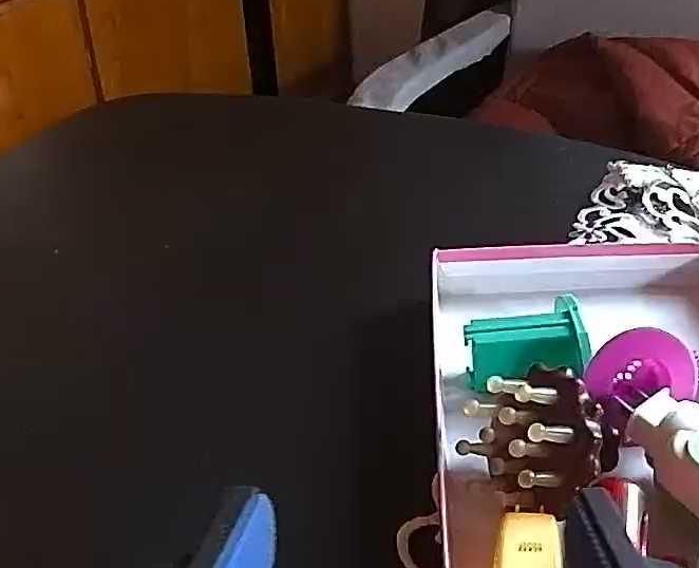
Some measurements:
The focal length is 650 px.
Input: For the surface at x=0, y=220 and the surface at x=359, y=529, whose distance to the camera is larger?
Output: the surface at x=0, y=220
Input: which of the surface at x=399, y=193 and the surface at x=132, y=355 does the camera see from farther away
Output: the surface at x=399, y=193
Input: What's the distance to the surface at x=539, y=208 from the camera position?
Output: 46.6 cm
